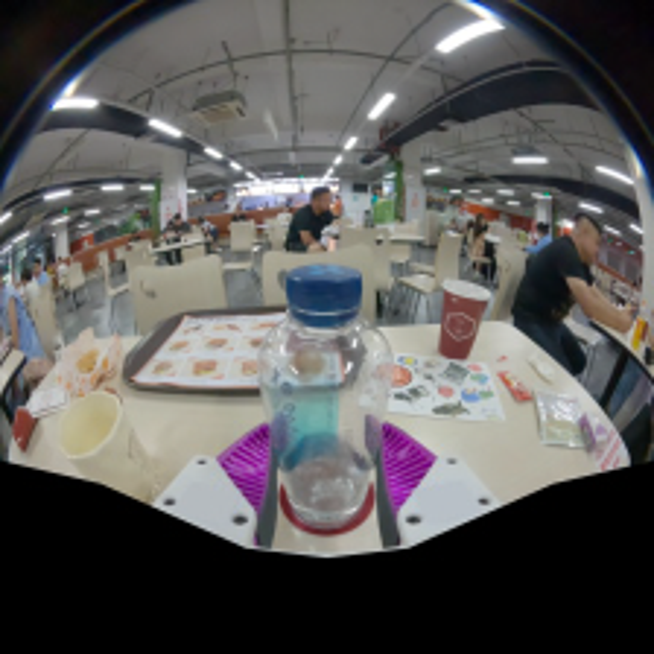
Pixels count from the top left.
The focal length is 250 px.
**Question:** what depth is pixel [369, 191] at
Measure in metres.
**Answer:** 7.00 meters

**Question:** Camera distance of pixel [386, 127]? Measure in metres.
**Answer:** 4.74 meters

**Question:** Pixel [199, 267] is it farther from camera than pixel [418, 208]? Answer yes or no.
**Answer:** no

**Question:** So how far away from us is pixel [532, 270] in this picture? Measure in metres.
**Answer:** 0.92 meters

